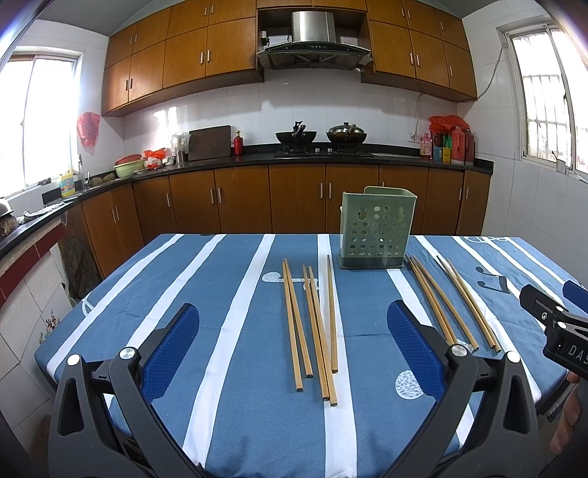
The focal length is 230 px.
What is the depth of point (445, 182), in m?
1.45
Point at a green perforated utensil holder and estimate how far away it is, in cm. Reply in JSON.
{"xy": [375, 234], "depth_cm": 38.3}
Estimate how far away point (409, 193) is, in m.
0.37
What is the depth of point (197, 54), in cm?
124.1
